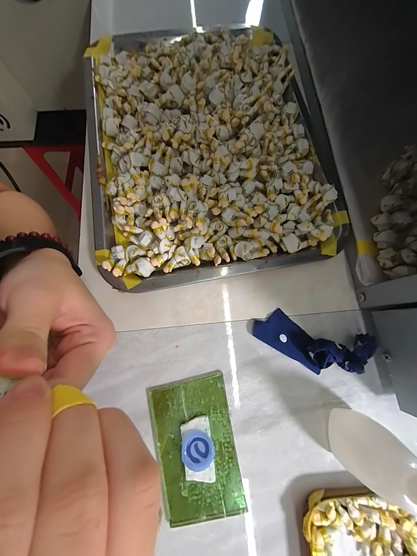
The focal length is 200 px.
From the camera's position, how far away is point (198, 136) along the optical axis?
21.4 cm

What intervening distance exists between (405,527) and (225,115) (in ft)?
1.323

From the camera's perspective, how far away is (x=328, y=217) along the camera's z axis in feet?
0.690

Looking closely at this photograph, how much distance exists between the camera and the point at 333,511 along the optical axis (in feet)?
0.515

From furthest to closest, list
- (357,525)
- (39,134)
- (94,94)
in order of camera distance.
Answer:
(39,134) → (94,94) → (357,525)

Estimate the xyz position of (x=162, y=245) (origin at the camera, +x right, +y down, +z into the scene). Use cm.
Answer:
(-4.3, -3.0, 18.5)

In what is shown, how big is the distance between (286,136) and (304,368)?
0.256 metres

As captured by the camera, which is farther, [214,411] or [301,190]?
[301,190]

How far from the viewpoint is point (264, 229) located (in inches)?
8.06

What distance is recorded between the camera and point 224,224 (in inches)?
8.12

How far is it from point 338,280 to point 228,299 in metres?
0.121

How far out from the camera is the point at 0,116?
0.390 m

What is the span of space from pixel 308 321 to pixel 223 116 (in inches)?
9.52

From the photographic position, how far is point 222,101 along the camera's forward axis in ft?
0.740

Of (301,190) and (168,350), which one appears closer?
(168,350)

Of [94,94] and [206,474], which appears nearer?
[206,474]

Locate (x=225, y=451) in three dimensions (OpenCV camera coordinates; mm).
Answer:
(15, 151, 173)

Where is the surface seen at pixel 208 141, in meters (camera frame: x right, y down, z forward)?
(0.000, -0.148, 0.216)

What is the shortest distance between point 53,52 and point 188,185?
47.4cm

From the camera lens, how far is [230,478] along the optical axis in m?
0.168

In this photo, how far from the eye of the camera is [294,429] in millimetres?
181

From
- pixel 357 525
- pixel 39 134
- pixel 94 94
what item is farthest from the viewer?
pixel 39 134

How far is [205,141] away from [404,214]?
0.217 metres
